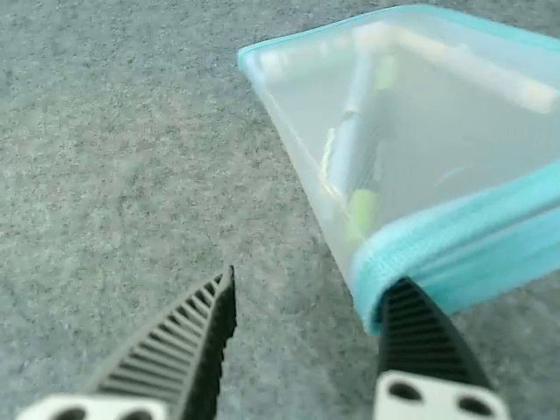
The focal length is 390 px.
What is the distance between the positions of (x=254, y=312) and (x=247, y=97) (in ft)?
0.412

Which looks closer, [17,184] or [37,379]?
[37,379]

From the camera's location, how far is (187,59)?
0.254 metres

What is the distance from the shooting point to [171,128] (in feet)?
0.769

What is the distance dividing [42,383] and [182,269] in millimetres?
84

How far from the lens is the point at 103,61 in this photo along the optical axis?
0.265 meters

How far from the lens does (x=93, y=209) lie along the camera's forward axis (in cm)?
22.2

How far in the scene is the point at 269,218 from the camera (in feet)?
0.665

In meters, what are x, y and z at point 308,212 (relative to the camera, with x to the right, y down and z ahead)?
(0.015, 0.000, 0.202)

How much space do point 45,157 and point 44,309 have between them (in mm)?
94

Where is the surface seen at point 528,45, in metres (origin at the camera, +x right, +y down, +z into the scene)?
(0.134, -0.090, 0.212)

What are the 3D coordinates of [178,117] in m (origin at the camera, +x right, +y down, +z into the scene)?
(-0.060, -0.057, 0.237)

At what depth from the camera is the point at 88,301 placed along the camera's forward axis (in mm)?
202

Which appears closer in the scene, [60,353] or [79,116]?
[60,353]

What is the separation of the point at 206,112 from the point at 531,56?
0.178 meters

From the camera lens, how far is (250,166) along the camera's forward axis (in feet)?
0.710

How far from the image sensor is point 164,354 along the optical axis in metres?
0.088

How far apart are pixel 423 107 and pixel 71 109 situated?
213mm

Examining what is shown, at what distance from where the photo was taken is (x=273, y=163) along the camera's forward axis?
8.47 inches

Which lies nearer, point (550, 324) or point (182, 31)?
point (550, 324)

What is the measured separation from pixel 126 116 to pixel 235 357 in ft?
0.518
